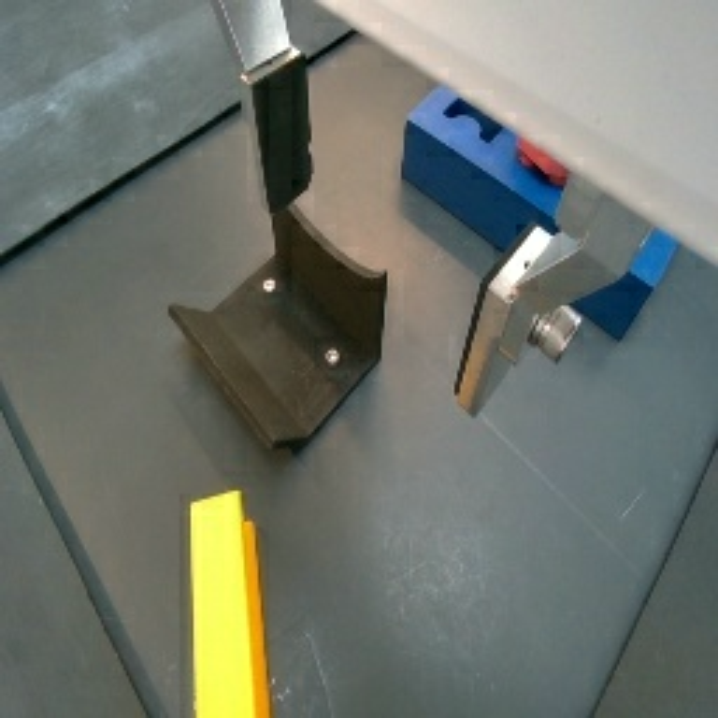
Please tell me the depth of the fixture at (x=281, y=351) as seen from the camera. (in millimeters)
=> 338
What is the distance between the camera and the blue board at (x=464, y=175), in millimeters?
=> 382
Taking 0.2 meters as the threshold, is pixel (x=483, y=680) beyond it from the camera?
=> yep
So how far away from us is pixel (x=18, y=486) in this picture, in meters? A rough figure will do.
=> 0.28
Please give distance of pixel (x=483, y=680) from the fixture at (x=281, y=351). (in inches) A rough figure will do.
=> 8
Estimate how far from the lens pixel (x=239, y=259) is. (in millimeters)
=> 389
